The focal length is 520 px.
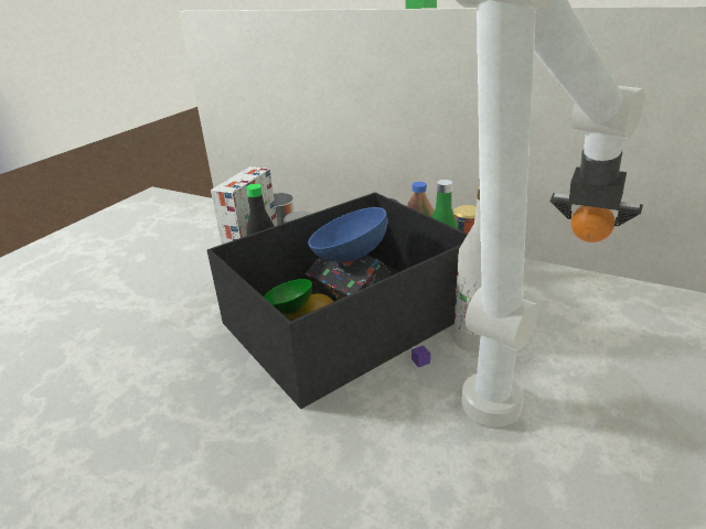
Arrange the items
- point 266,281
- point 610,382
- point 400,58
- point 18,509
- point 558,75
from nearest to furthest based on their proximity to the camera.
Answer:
point 558,75 → point 18,509 → point 610,382 → point 266,281 → point 400,58

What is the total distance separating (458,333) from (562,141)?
2.222 feet

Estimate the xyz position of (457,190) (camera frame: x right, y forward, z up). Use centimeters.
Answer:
(30.6, 152.5, 21.9)

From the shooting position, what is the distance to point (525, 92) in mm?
516

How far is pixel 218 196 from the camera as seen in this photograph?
1.11 m

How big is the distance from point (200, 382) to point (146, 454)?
155mm

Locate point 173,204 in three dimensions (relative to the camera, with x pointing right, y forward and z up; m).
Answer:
(-0.548, 1.589, 0.184)

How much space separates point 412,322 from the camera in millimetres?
924

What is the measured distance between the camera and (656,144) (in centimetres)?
122.7

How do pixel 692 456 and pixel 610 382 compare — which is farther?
pixel 610 382

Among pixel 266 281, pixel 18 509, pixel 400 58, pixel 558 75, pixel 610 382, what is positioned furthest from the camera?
pixel 400 58

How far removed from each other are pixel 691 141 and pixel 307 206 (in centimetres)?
113.5

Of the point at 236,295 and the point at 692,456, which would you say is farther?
the point at 236,295

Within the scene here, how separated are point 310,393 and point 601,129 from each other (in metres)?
0.60

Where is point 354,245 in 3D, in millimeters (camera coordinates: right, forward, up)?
(3, 937, 35)

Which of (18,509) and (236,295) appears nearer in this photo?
(18,509)

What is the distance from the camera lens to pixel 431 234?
104.0 centimetres

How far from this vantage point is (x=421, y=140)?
150.4 cm

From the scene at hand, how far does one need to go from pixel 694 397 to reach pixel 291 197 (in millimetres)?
939

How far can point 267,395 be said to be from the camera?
867 millimetres

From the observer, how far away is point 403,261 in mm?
1153

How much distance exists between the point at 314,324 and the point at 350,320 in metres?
0.07

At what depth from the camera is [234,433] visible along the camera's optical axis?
2.620 ft
